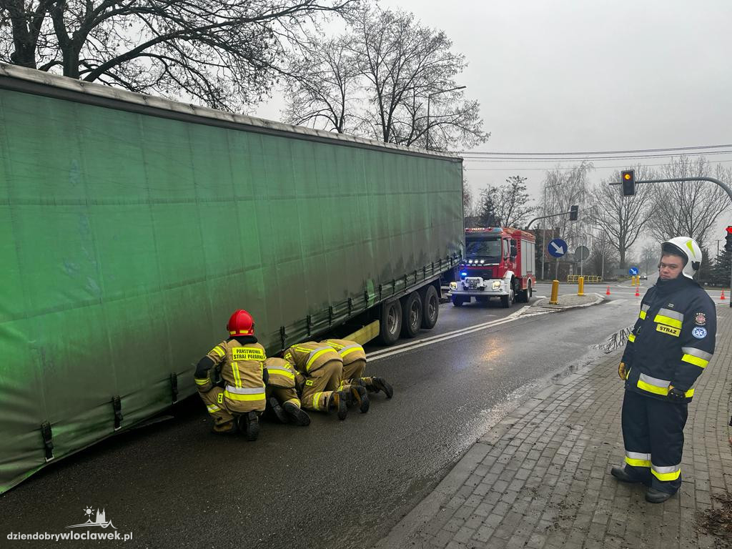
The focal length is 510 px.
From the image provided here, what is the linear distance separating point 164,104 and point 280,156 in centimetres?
186

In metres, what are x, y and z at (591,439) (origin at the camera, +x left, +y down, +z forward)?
(-2.16, 1.59, 4.89)

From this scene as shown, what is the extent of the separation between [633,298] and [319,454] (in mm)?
24216

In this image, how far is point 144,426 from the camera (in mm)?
5340

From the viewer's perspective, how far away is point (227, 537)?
333cm

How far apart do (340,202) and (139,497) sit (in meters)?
5.26

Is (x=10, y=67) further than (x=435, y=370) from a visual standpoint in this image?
No

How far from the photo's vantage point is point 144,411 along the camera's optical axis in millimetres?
4758

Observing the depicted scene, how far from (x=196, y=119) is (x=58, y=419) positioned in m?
3.14

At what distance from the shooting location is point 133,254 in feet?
15.2

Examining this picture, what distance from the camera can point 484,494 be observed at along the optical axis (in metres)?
3.86

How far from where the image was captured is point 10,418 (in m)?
3.72

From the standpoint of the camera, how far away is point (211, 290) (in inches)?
215

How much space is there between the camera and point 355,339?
8797mm

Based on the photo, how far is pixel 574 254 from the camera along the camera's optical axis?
2058cm

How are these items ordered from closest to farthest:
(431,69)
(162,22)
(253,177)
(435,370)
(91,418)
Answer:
(91,418) → (253,177) → (435,370) → (162,22) → (431,69)

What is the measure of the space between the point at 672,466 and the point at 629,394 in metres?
0.56

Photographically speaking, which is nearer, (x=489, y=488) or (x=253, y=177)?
(x=489, y=488)

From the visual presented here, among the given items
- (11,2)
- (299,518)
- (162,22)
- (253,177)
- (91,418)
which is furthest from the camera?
(162,22)

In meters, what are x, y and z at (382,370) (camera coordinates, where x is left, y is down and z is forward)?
(-0.27, 1.56, 8.23)

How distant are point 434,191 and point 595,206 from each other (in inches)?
2556

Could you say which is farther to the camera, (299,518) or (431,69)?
(431,69)

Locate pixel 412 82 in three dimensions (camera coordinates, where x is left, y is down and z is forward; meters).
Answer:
(-2.61, -10.70, 28.38)
